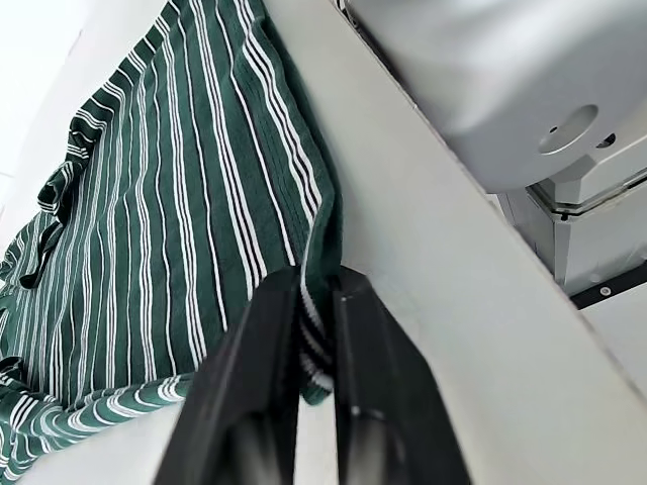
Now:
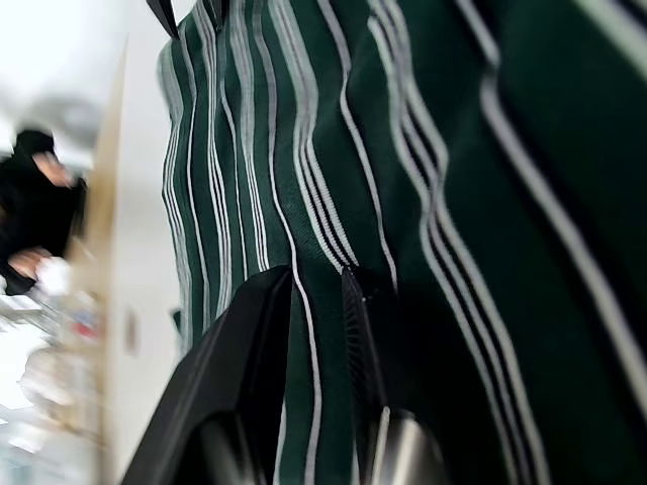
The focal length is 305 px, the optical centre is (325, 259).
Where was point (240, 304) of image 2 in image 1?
on the gripper
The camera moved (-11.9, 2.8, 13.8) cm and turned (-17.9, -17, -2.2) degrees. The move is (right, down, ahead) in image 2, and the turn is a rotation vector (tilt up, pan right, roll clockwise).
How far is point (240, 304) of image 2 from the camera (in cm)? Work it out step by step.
Match in image 1: it moves with the camera, so can't triangulate
Estimated depth: about 7.0 cm
